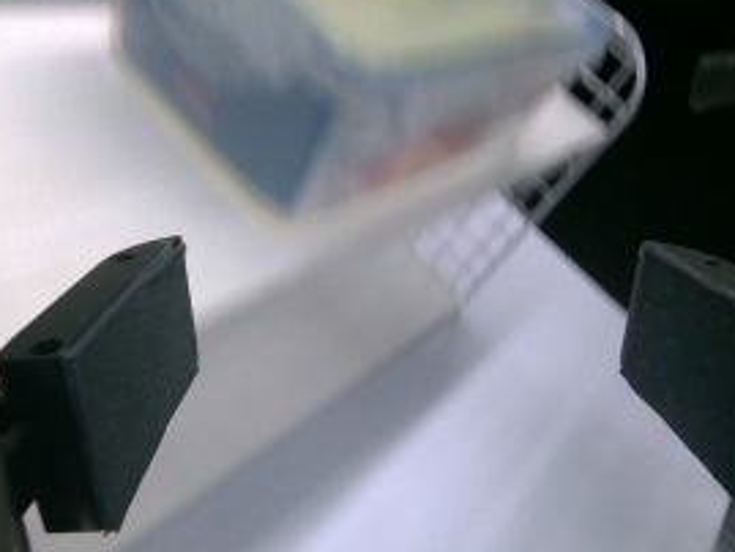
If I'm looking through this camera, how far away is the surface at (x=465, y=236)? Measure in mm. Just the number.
584
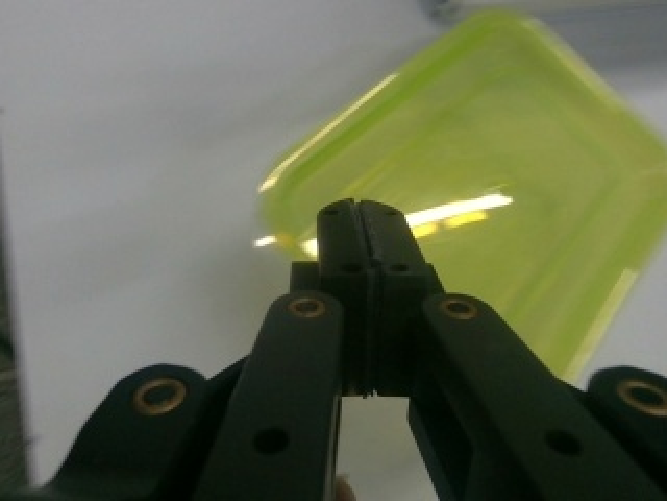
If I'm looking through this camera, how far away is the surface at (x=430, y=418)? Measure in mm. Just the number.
75
